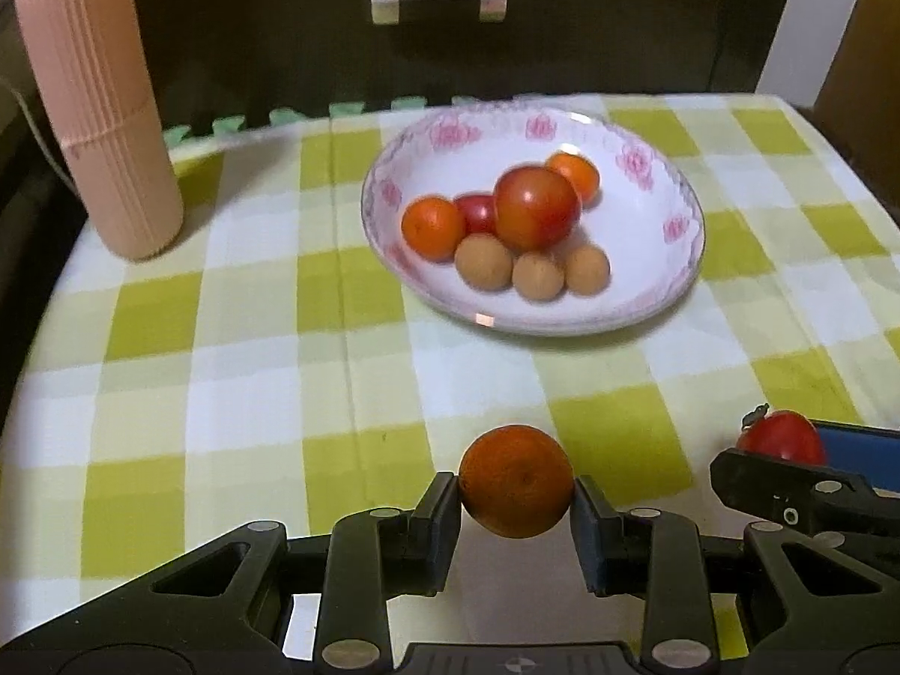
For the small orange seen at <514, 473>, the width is 3.0 cm.
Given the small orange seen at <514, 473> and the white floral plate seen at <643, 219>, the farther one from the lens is the white floral plate.
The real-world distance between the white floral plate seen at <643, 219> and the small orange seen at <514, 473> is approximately 21.6 cm.
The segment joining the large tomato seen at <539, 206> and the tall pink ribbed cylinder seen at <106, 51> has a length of 21.8 cm.
